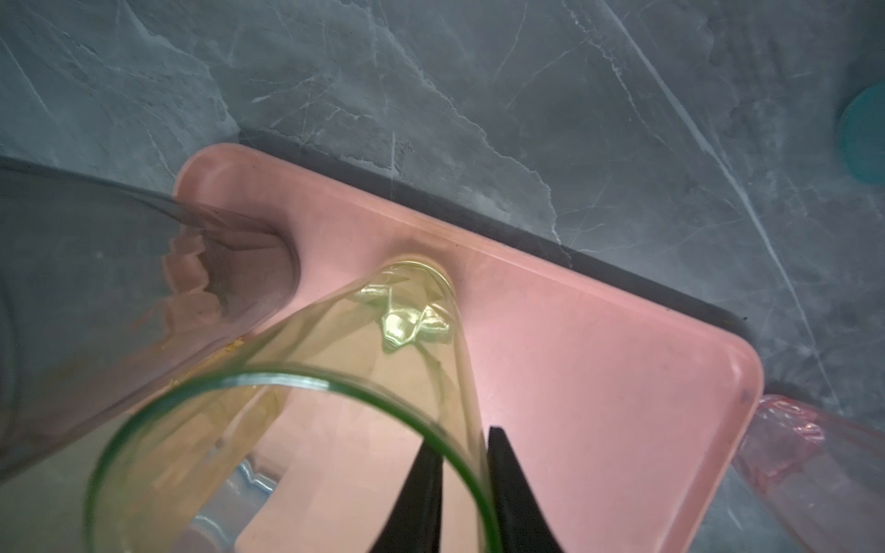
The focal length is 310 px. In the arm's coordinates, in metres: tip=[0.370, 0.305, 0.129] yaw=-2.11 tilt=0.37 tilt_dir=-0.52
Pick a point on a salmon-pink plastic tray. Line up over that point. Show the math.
Salmon-pink plastic tray: at (619, 390)
Where the gripper would land: (458, 337)
Offset right in the picture ≈ 0.108 m
Offset up in the picture ≈ -0.034 m
Picture right, in the arm's axes = (cos(yaw), sin(yaw)) = (cos(-2.11), sin(-2.11)) = (-0.513, -0.858)
Picture up, in the arm's axes = (-sin(yaw), cos(yaw)) = (0.858, -0.513)
Move = offset right * picture right + offset up * picture up = 0.108 * (-0.513, -0.858) + (-0.034) * (0.858, -0.513) = (-0.085, -0.075) m
Goal = tip + move = (0.370, 0.305) + (-0.085, -0.075) = (0.285, 0.230) m
Distance to move = sqrt((-0.085)^2 + (-0.075)^2) = 0.113 m
Lined up to begin with (within 0.02 m)? 0.113 >= 0.02, so no
